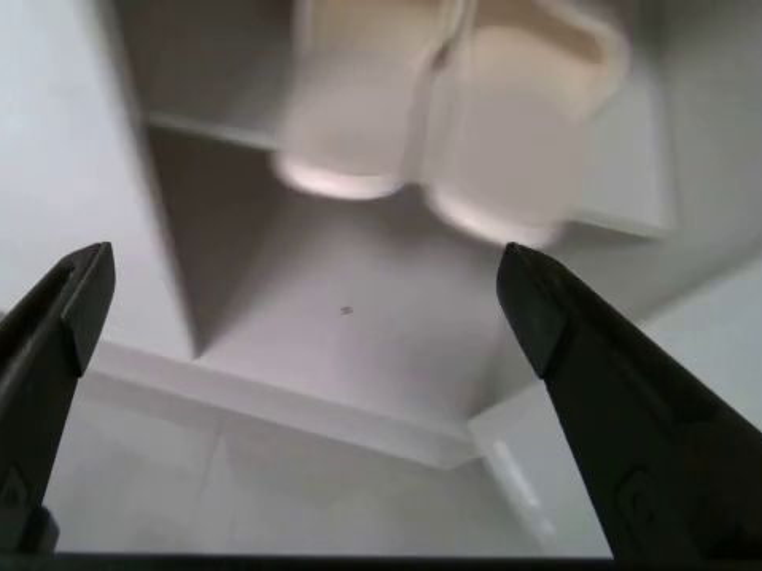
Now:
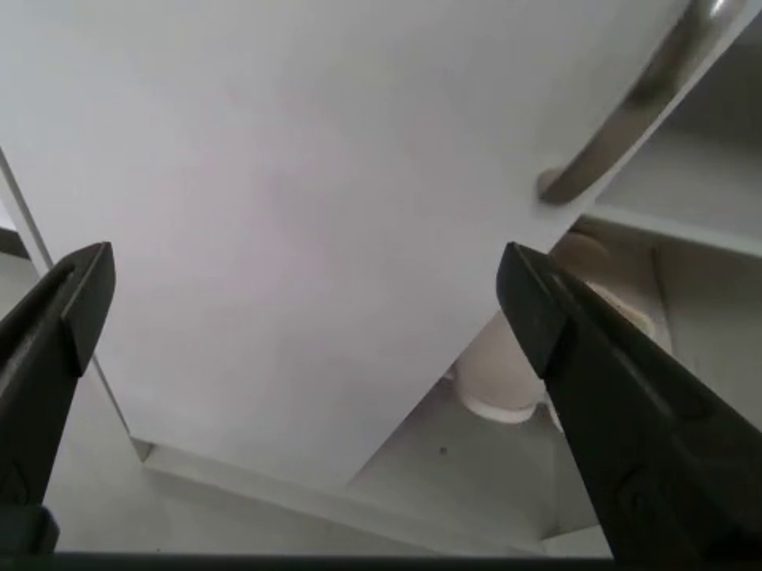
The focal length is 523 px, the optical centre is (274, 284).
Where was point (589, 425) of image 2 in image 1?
on the gripper
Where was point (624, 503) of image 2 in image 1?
on the gripper
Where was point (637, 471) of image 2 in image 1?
on the gripper
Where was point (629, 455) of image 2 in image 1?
on the gripper
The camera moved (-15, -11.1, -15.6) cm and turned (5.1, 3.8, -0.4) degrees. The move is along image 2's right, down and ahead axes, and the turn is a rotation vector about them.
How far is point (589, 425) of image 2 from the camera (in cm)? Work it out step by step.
In image 1: it moves with the camera, so can't triangulate
Depth by eye ≈ 9.3 cm
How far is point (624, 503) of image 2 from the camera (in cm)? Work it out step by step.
In image 1: it moves with the camera, so can't triangulate
Depth by eye ≈ 8.2 cm
